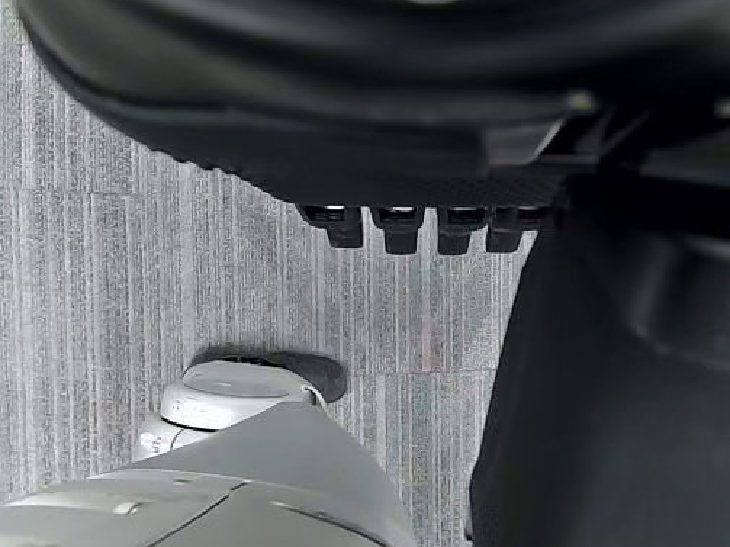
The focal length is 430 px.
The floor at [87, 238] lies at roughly 551 mm from the camera.
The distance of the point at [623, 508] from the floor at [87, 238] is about 618 mm.
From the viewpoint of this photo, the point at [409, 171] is 65 mm away.
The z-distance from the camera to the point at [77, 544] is 79 mm.
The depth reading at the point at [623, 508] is 41 mm.
